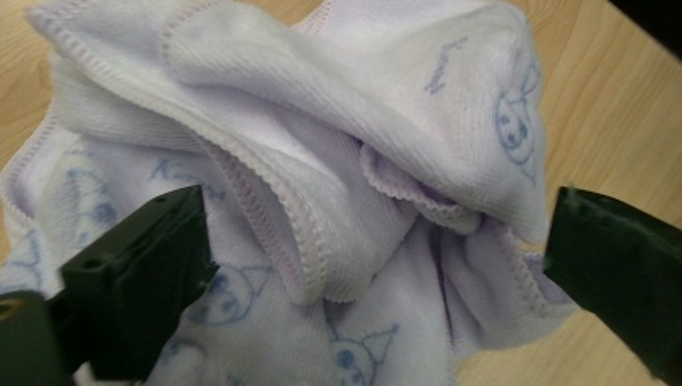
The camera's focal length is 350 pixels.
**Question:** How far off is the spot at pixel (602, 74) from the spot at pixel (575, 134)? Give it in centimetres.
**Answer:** 5.5 cm

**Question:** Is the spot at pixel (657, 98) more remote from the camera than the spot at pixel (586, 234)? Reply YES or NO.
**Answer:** YES

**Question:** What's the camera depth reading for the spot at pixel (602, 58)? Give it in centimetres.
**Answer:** 23.1 cm

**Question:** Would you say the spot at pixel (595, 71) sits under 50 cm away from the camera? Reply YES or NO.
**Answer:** YES

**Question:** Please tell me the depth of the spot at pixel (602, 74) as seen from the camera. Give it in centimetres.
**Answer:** 22.7 cm

